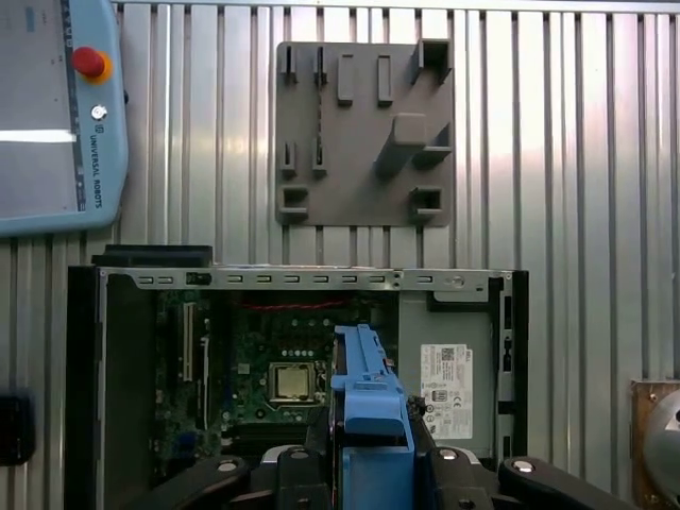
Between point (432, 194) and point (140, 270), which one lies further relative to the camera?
point (432, 194)

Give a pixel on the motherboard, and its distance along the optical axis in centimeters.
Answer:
(282, 372), 47.3 centimeters

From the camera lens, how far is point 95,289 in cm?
32.2

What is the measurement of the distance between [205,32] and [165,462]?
1.645 ft

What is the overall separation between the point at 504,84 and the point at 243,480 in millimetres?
536

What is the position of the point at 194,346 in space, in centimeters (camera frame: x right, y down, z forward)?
(-16.1, 9.7, 46.6)

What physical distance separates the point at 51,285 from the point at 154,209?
0.150m

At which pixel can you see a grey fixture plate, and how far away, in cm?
(361,139), 49.2 cm

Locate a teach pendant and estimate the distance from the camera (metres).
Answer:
(53, 106), 0.457 metres

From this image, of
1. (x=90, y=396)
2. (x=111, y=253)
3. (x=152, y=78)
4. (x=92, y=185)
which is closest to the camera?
(x=90, y=396)

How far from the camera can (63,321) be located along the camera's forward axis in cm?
48.6

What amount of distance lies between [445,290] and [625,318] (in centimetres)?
32.3

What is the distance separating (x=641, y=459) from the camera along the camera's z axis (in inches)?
19.65

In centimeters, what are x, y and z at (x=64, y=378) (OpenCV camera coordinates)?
(-32.2, 13.9, 48.6)

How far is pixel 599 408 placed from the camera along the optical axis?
506mm

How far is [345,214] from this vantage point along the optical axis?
0.492 meters

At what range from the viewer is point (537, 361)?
19.84 inches

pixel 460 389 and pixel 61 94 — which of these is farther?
pixel 61 94

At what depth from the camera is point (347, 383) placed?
0.155 m

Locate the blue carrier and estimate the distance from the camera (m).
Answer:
[367, 372], 0.173 m

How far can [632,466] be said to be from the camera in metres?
0.506
